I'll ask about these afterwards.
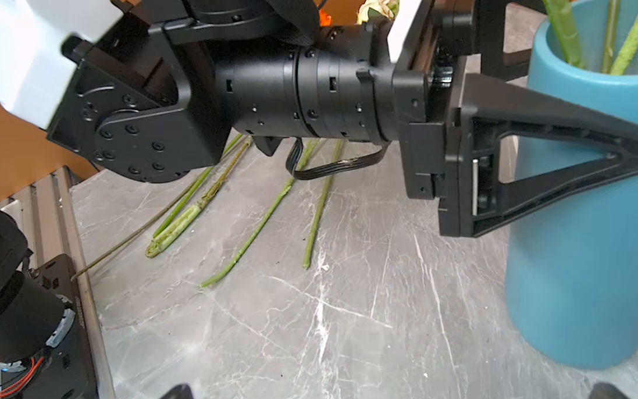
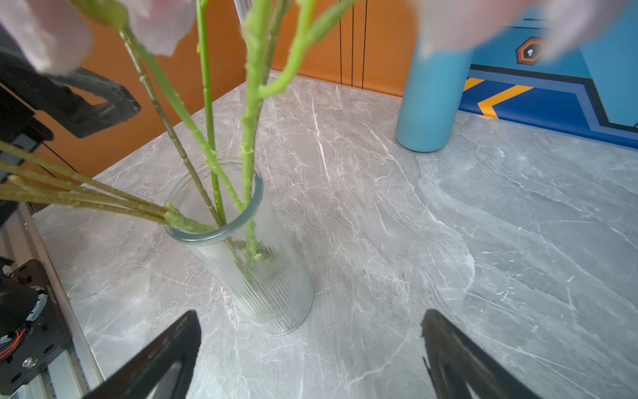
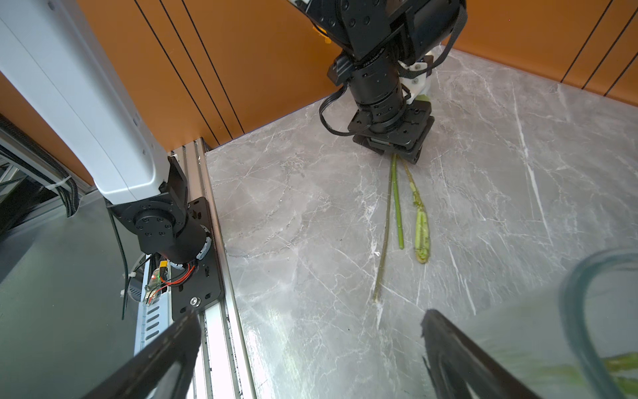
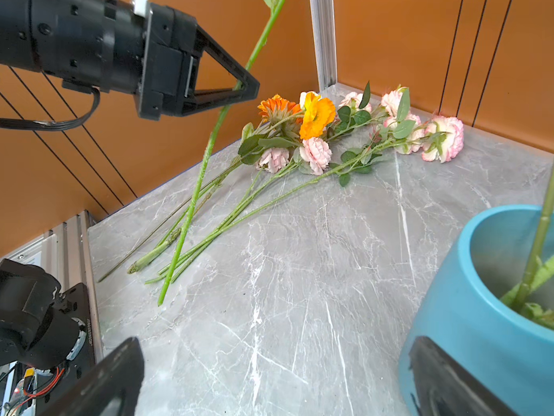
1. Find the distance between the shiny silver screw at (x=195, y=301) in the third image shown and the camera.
30.2 cm
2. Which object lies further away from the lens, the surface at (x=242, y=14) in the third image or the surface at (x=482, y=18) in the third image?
the surface at (x=482, y=18) in the third image
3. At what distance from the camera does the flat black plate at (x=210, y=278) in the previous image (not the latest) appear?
32.4 cm
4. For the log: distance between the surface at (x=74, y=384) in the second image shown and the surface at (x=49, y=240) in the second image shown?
28.4 cm
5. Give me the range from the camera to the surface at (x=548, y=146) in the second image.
40.7 cm
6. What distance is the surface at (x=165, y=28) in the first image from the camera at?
19.0 cm
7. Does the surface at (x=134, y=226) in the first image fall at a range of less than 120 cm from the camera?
yes
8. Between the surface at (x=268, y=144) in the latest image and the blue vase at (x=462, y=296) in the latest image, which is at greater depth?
the surface at (x=268, y=144) in the latest image
